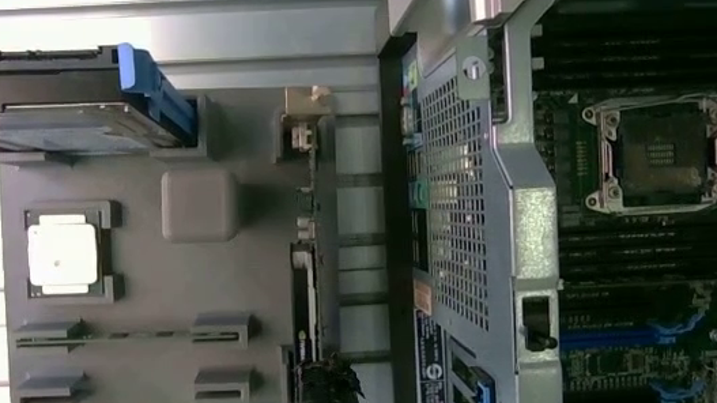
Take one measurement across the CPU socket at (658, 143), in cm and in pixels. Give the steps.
Actual span ≈ 7.4 cm
Edges: (657, 97), (660, 212)
Span in the image = √((660 - 657)² + (212 - 97)²) = 115 px
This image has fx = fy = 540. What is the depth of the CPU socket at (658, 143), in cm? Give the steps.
Depth = focal length · actual span / span in the image = 540 · 7.4 / 115 = 34.7 cm
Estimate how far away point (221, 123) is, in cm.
34.7
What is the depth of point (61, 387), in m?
0.327
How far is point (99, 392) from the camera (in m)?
0.348
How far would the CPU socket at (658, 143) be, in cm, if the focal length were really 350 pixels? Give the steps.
Depth = focal length · actual span / span in the image = 350 · 7.4 / 115 = 22.5 cm
